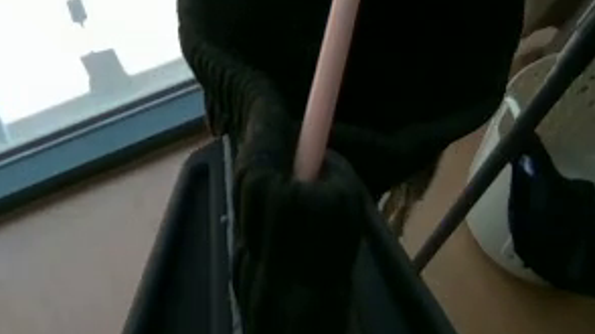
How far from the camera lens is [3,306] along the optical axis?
118.7 centimetres

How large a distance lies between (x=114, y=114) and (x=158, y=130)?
10.5cm

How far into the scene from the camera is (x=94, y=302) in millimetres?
1217

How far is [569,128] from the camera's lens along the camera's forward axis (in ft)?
4.536

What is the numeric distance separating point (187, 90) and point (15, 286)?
0.553 metres

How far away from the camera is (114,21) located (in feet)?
4.030

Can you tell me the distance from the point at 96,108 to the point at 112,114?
0.037 metres

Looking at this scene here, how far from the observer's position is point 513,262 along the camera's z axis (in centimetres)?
131.5

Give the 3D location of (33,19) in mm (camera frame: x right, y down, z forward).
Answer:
(-468, -262, 1120)

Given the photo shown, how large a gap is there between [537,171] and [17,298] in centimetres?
95.0

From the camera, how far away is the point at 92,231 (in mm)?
1288

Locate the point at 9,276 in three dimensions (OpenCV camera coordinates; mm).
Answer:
(-565, 214, 1218)

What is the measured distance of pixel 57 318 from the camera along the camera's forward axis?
1191 millimetres

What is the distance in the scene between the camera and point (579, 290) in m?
1.184

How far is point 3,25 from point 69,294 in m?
0.515

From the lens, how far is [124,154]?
53.66 inches

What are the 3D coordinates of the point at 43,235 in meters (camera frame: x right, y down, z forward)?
(-0.515, 0.139, 1.270)

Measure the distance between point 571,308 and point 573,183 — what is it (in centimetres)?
38.2
